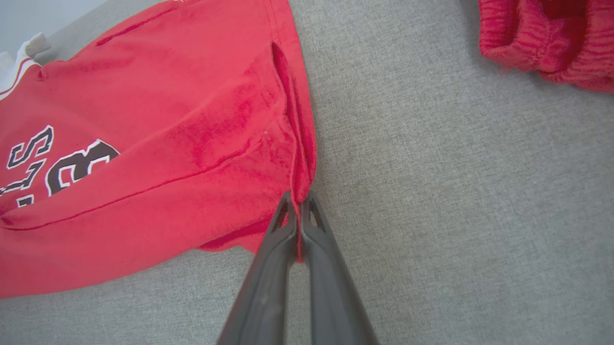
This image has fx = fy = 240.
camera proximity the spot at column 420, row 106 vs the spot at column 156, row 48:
the spot at column 420, row 106
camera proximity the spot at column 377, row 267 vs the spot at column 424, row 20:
the spot at column 377, row 267
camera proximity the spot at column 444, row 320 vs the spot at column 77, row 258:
the spot at column 444, row 320
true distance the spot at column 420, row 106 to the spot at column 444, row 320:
0.110 m
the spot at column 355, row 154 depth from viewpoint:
0.132 m
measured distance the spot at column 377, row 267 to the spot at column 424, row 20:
0.150 m
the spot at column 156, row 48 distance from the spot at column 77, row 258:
0.159 m
